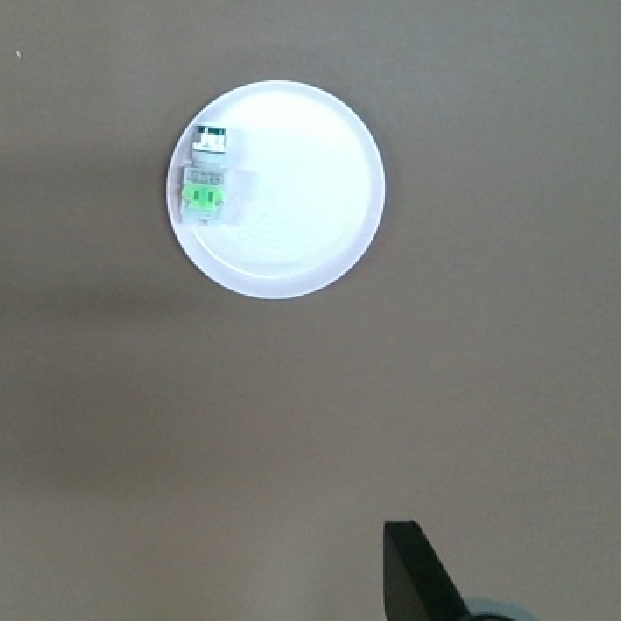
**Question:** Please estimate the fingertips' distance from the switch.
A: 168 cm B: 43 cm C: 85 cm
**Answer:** B

